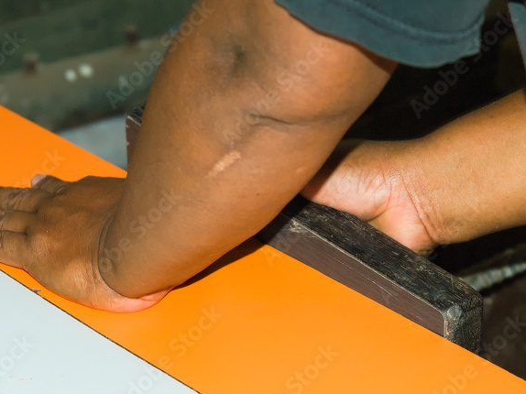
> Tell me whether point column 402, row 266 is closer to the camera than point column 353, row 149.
yes
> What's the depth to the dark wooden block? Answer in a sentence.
The distance from the camera to the dark wooden block is 99 centimetres.
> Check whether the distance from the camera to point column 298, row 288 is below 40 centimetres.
no
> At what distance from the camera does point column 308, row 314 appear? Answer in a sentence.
Point column 308, row 314 has a depth from the camera of 99 centimetres.
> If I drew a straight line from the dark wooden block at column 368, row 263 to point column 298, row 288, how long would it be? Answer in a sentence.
The segment joining the dark wooden block at column 368, row 263 and point column 298, row 288 has a length of 6 centimetres.
